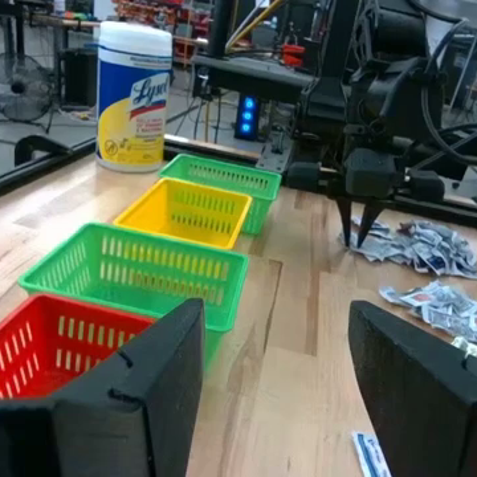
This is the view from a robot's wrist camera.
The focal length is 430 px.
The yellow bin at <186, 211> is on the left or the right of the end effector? I'm going with left.
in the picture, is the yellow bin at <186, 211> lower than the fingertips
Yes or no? No.
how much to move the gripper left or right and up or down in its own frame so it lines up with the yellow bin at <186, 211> Shift 0.075 meters to the left and 0.082 meters down.
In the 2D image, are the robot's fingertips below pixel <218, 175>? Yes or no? Yes.
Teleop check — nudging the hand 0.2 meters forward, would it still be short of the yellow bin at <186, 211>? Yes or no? Yes.
